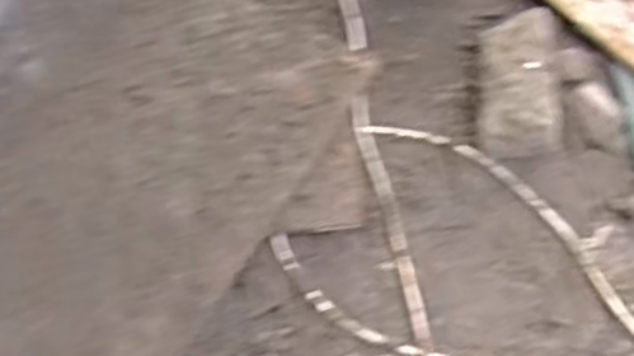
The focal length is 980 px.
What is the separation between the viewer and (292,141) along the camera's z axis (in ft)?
4.362

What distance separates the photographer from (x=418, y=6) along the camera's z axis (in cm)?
146.3

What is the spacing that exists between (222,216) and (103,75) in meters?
0.294

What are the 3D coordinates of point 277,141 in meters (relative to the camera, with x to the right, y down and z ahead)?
(-0.053, -0.049, 1.328)

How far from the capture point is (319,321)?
4.175 ft

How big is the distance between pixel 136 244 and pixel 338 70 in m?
0.374

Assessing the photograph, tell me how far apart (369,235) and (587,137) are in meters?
0.338

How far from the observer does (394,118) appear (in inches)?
56.99

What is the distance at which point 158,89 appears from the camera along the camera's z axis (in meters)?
1.404

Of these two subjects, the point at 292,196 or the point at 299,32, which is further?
the point at 299,32

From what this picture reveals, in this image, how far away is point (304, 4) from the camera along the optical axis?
4.971 feet

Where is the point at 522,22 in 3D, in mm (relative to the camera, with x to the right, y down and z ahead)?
(293, -222, 1374)

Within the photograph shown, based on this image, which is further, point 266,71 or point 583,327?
point 266,71

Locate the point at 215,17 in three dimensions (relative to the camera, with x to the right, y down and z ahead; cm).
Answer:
(-15.2, -24.1, 146.7)

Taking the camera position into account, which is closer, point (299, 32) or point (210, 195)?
point (210, 195)

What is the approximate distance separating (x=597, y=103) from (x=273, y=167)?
1.515ft

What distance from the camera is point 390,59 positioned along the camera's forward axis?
57.91 inches

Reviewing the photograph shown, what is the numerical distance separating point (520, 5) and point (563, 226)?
37.7 centimetres

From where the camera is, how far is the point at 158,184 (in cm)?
130.8

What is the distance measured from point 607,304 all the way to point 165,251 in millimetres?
574

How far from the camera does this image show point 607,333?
48.00 inches
